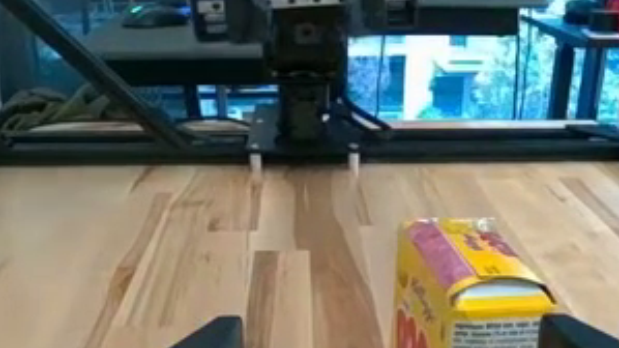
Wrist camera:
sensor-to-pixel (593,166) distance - 75.1 cm
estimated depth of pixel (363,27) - 54.6 cm
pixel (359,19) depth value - 52.6 cm
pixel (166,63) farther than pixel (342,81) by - 35.1 cm
